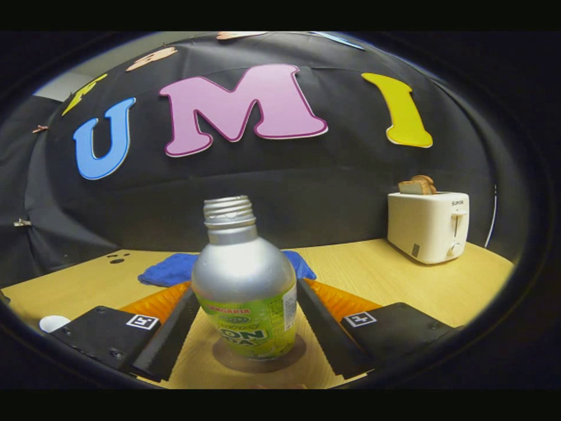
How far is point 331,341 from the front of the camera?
0.07 m

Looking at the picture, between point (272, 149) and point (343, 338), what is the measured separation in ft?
1.25

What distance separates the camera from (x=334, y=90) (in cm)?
33.3

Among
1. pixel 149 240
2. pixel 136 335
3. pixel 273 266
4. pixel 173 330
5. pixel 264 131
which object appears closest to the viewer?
pixel 136 335

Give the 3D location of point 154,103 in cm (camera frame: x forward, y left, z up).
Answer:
(31.7, 30.4, 32.4)

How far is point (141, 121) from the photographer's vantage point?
33.0cm

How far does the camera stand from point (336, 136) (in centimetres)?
37.0

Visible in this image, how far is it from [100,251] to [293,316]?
0.69 meters

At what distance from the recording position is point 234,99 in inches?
13.05

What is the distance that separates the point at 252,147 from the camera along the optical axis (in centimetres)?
37.2

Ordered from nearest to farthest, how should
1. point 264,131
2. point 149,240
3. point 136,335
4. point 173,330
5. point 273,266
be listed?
point 136,335 → point 173,330 → point 273,266 → point 264,131 → point 149,240

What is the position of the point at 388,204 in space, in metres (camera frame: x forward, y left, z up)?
(0.431, -0.287, 0.018)

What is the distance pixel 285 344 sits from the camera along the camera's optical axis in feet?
0.39

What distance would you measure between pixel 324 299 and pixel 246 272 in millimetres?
62

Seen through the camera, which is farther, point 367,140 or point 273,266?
point 367,140

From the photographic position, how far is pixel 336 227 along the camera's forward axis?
454 millimetres

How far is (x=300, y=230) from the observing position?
453 millimetres

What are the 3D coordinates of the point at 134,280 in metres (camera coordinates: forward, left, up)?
(0.290, 0.317, -0.180)

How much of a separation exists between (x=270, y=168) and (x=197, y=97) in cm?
26.2

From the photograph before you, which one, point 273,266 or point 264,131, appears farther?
point 264,131

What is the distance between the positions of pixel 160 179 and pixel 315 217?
399 mm

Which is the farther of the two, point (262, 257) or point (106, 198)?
point (106, 198)

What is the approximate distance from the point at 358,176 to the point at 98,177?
726mm
